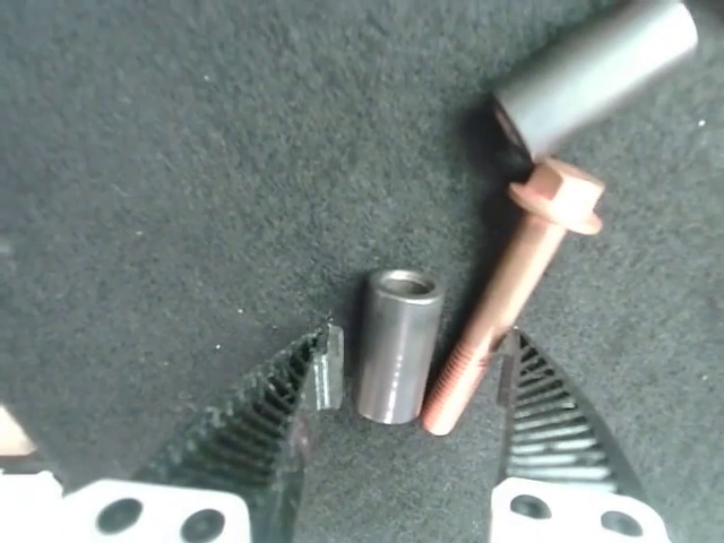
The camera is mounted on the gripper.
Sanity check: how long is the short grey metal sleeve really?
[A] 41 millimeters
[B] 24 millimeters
A

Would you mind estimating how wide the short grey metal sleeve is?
19 millimeters.

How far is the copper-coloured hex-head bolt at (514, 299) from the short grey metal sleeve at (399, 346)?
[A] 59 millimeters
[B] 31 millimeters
B

